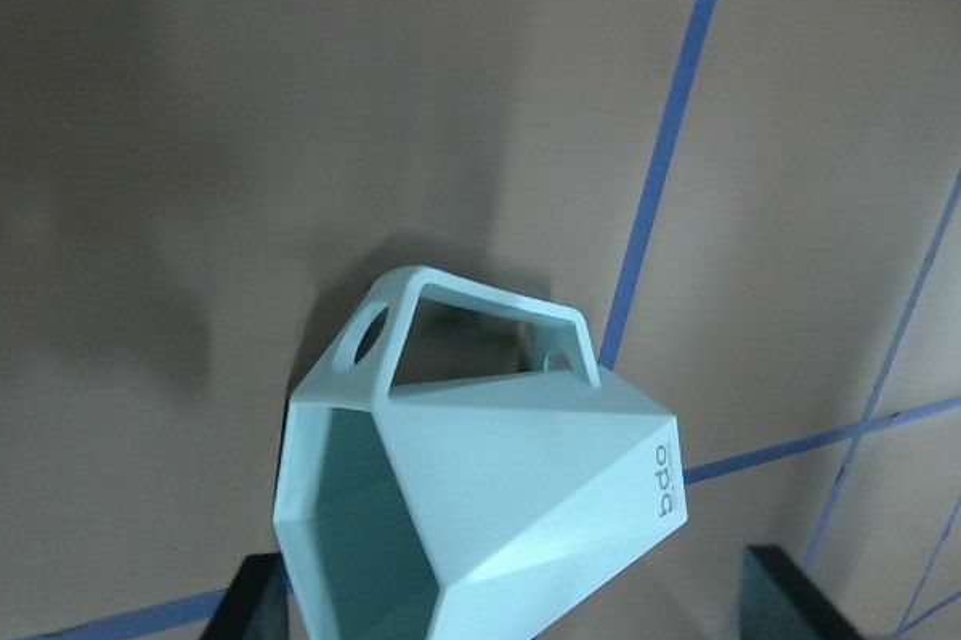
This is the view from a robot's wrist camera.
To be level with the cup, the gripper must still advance 1.1 centimeters.
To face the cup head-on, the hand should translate 0.6 centimeters to the left and 0.5 centimeters up.
